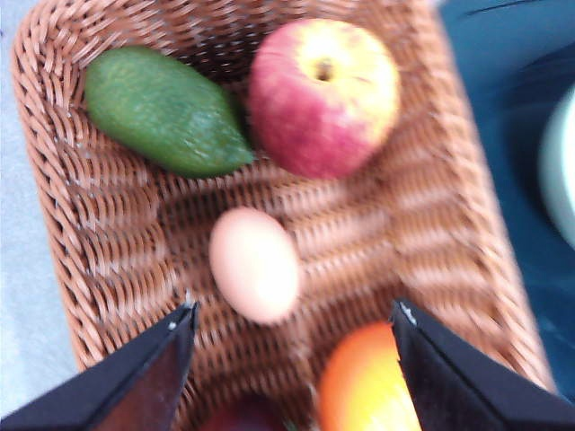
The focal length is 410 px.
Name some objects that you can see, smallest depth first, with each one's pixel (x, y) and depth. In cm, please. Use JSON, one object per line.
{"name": "red apple", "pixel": [323, 95], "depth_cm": 17.1}
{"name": "orange fruit", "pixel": [363, 387], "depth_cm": 17.9}
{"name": "green avocado", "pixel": [148, 101], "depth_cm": 18.4}
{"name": "brown egg", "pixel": [253, 260], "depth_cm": 19.5}
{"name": "brown wicker basket", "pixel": [422, 224], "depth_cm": 22.0}

